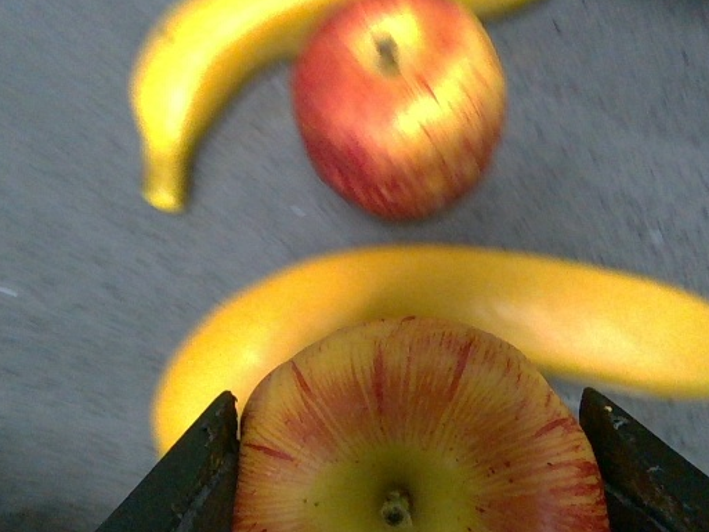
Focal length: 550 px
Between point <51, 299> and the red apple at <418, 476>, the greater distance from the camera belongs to point <51, 299>.
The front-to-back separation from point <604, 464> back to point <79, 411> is 12 centimetres.
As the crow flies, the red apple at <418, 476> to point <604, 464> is 3 centimetres.
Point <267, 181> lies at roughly 24 centimetres from the camera.
